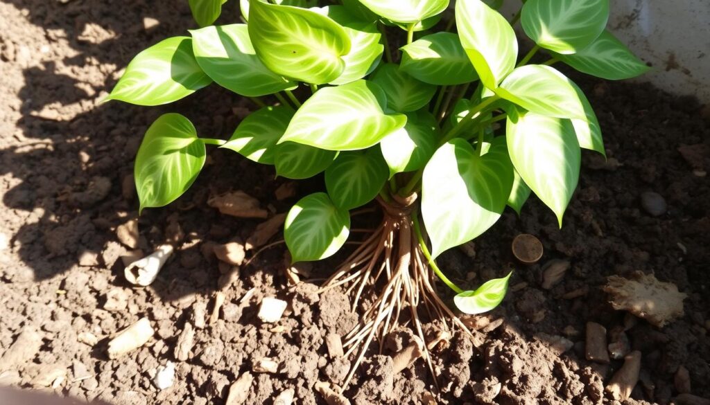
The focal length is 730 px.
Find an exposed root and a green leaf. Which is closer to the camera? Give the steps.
Exposed root: pixel (390, 286), depth ≈ 48.1 cm
Green leaf: pixel (344, 118), depth ≈ 39.7 cm
Depths: 39.7 < 48.1
Answer: green leaf
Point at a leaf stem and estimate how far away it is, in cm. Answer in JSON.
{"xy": [430, 257], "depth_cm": 44.4}
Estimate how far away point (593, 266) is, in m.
0.50
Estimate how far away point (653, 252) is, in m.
0.50
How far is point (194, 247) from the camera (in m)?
0.51
